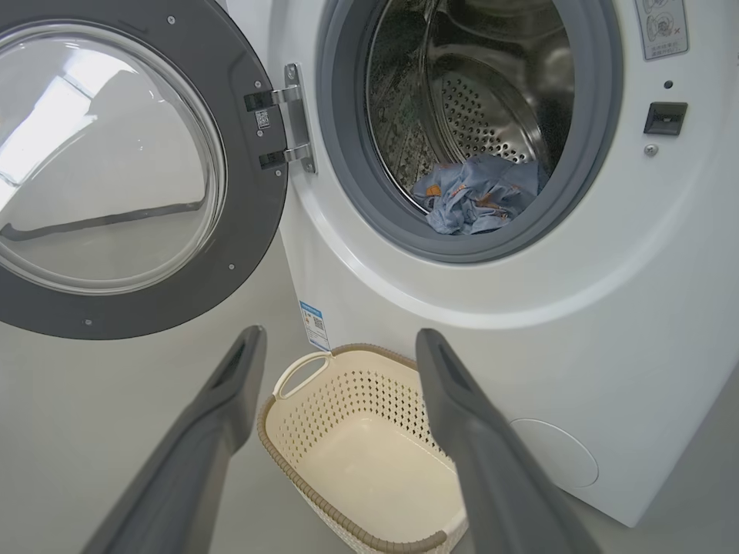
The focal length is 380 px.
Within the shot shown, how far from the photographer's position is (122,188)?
1.306 feet

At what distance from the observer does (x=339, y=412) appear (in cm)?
60.2

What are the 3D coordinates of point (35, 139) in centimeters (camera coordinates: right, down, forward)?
(-34.0, -14.1, 34.2)

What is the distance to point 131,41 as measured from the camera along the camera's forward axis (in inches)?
14.04

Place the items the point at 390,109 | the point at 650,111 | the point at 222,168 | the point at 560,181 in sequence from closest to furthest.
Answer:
1. the point at 650,111
2. the point at 560,181
3. the point at 222,168
4. the point at 390,109

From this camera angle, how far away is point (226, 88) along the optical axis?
16.66 inches

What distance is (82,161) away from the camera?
0.367 meters

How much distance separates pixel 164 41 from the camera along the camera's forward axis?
14.73 inches

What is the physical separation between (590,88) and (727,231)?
0.134m

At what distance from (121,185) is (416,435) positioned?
1.705 ft

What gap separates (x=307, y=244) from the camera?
0.601 metres

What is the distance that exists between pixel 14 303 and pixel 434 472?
0.588 meters

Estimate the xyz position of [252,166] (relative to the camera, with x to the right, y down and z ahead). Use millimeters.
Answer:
(-151, -143, 475)

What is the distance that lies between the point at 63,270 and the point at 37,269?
0.026 metres

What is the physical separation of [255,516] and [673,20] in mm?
645

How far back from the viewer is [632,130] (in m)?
0.286

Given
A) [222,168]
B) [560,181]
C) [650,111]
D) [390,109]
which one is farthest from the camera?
[390,109]

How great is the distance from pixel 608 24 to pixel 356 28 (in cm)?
25.0

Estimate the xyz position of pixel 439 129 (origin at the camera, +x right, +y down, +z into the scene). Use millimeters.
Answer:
(116, -246, 642)

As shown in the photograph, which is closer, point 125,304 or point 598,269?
point 598,269

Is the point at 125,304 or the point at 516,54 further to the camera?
the point at 516,54

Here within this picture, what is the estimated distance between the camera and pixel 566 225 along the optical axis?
0.351 m

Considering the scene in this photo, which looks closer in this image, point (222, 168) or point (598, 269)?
point (598, 269)
